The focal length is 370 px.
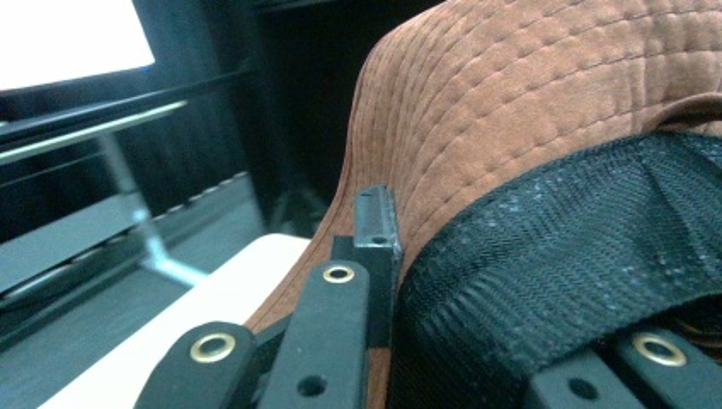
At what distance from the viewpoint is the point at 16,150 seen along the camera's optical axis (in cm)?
97.7

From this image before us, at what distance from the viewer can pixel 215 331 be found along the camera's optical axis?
2.56 inches

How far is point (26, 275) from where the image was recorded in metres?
1.30

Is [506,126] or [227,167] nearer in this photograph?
[506,126]

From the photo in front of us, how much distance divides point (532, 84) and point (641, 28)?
0.084 feet

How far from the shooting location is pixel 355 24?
1181 millimetres

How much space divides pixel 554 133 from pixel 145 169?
2291 millimetres

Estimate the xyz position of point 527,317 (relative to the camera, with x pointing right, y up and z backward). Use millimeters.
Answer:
(28, -19, -61)

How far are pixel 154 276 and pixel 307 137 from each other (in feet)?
3.08

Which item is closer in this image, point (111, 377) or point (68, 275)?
point (111, 377)

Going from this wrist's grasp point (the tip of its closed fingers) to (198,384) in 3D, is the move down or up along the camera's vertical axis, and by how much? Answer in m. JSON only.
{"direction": "down", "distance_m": 0.019}

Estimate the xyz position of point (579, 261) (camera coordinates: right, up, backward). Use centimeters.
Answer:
(3.8, -1.0, -6.4)

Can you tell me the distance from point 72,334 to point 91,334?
0.261 ft

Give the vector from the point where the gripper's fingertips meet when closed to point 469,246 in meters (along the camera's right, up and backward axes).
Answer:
(0.012, -0.001, 0.041)

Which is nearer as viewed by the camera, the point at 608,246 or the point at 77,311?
the point at 608,246

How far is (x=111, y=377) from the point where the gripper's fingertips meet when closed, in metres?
0.43

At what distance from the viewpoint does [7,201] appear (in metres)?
1.48

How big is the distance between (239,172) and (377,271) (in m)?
2.60

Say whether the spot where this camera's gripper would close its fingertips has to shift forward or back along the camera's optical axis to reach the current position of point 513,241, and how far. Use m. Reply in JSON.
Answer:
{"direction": "back", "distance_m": 0.043}

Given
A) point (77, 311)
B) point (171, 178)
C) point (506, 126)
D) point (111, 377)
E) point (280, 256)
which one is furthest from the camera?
point (171, 178)

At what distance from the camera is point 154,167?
205.1 centimetres

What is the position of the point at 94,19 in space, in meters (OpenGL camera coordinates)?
(-1.150, 0.800, -1.582)

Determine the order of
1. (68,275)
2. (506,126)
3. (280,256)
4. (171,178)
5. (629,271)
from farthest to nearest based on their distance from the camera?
(171,178), (68,275), (280,256), (506,126), (629,271)

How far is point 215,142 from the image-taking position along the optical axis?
7.690ft

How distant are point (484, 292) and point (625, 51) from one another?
0.206 feet

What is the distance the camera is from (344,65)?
4.171 feet

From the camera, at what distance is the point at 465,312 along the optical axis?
0.07m
